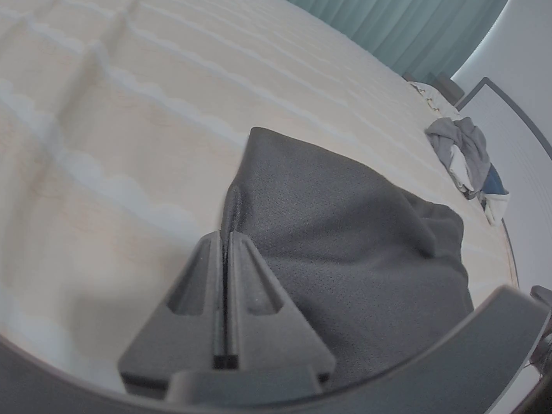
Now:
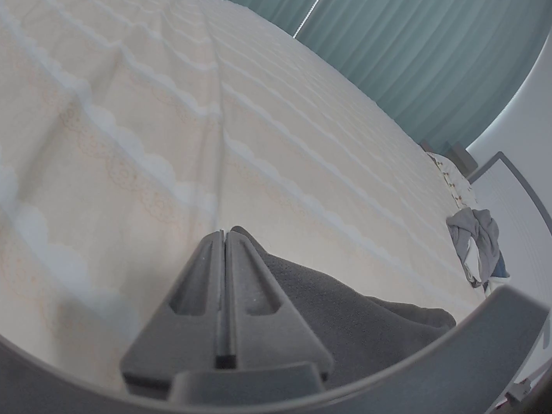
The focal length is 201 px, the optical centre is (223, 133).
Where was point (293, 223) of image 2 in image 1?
[179, 70]
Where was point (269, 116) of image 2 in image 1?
[182, 19]
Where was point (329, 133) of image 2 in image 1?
[256, 34]
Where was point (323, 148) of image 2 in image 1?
[242, 41]
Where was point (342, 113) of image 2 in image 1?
[285, 29]
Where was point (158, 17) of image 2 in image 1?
out of view
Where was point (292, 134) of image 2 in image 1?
[205, 30]
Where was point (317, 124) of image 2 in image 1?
[243, 28]
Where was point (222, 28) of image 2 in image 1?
out of view
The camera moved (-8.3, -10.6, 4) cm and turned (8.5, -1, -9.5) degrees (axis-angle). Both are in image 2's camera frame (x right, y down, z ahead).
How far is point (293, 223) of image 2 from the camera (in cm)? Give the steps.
Match in image 1: (179, 70)
Lens distortion: too large to triangulate
Depth ~ 14.3 cm
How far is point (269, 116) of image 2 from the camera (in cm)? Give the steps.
Match in image 1: (182, 19)
Lens distortion: too large to triangulate
Depth ~ 23.8 cm
